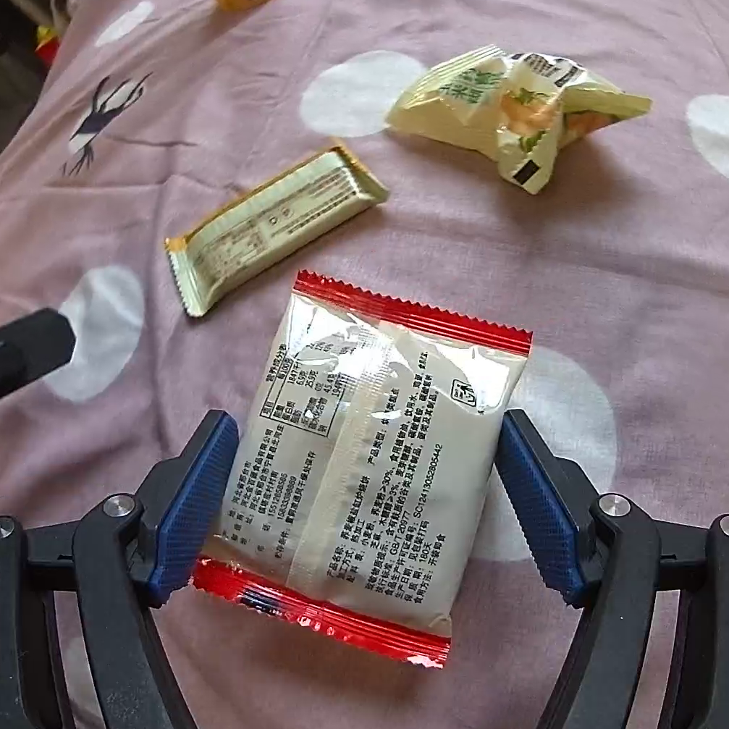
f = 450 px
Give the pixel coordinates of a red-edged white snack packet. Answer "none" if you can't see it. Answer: (371, 456)
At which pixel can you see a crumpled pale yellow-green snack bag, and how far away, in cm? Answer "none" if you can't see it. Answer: (515, 108), 16.0 cm
